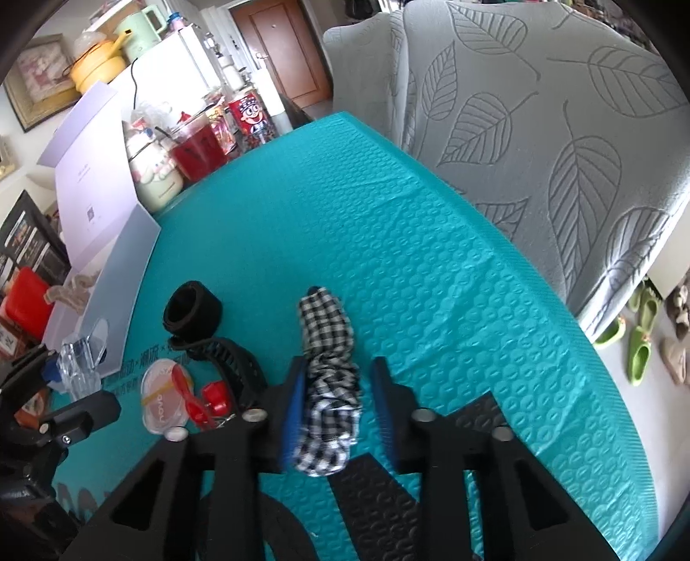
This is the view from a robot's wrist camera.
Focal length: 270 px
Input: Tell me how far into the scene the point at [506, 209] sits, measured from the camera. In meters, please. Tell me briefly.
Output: Its depth is about 0.248 metres.
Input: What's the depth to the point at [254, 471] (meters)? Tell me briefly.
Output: Around 0.057 metres.
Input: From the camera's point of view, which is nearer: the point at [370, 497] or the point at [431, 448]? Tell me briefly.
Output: The point at [431, 448] is the nearer one.
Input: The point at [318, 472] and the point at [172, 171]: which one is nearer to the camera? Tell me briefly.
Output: the point at [318, 472]
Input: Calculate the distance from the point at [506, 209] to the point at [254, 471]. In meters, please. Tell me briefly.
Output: Somewhere around 0.321 metres.
